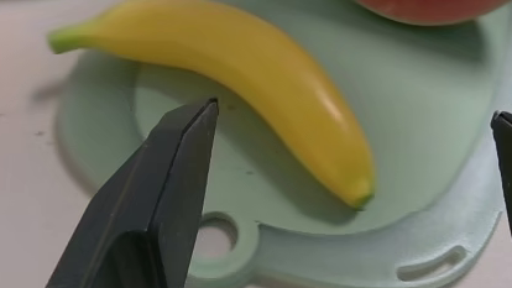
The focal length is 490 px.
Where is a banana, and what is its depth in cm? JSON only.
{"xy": [212, 38], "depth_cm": 21.6}
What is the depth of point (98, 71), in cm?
23.6
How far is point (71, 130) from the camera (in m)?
0.216
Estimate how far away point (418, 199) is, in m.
0.204
